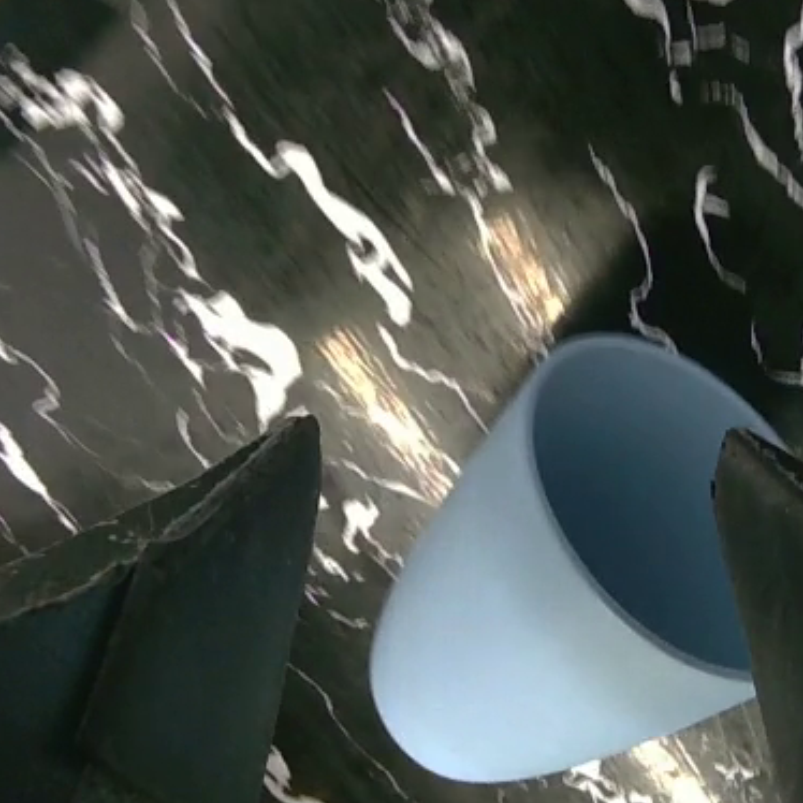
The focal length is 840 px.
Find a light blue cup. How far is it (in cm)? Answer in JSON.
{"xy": [561, 623], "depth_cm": 14.2}
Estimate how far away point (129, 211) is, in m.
0.233
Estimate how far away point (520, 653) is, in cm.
15.2
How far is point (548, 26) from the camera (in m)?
0.177
